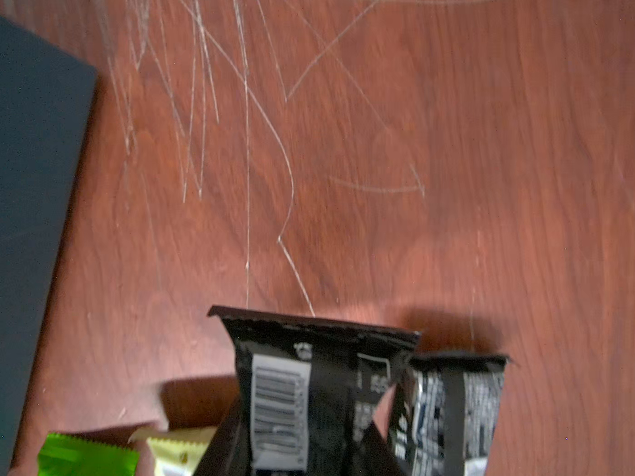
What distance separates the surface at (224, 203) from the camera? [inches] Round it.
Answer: 5 inches
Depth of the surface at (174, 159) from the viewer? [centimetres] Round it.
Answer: 13 centimetres
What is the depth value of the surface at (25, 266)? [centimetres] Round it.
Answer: 11 centimetres
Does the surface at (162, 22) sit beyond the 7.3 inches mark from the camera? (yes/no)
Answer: no
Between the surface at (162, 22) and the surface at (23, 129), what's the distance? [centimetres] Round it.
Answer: 7 centimetres
